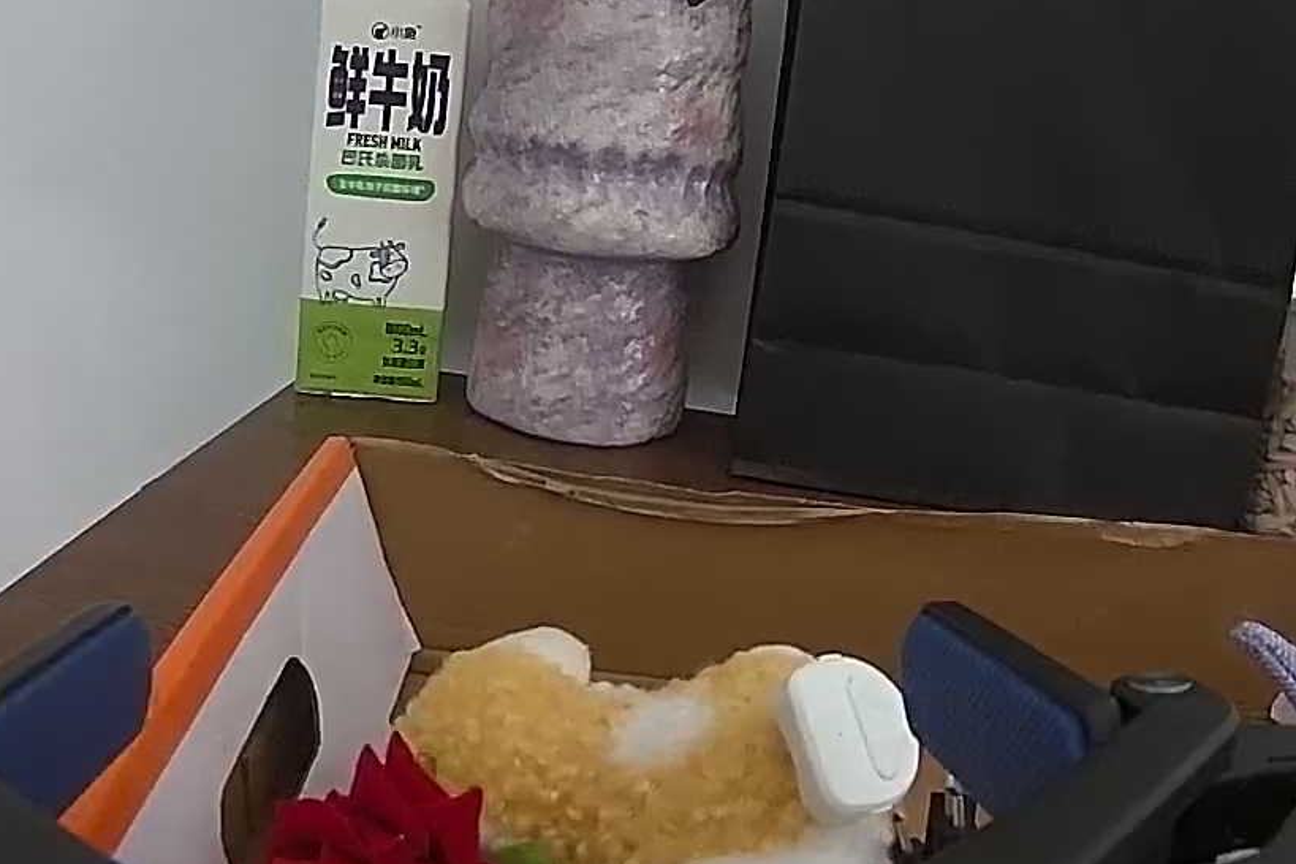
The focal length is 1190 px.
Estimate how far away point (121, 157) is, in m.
0.698
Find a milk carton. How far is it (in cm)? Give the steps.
Position in the image: (393, 30)
Edge pixels: (312, 158), (454, 169)
Span in the image = sqrt((454 - 312)^2 + (169 - 158)^2) = 142 px
Real span: about 6.9 cm
Distance from the camera = focal length * real span / span in the image = 1190 * 6.9 / 142 = 57.8 cm
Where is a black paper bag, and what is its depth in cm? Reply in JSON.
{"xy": [1061, 37], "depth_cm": 48.0}
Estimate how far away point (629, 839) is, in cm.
18.4
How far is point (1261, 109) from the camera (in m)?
0.453
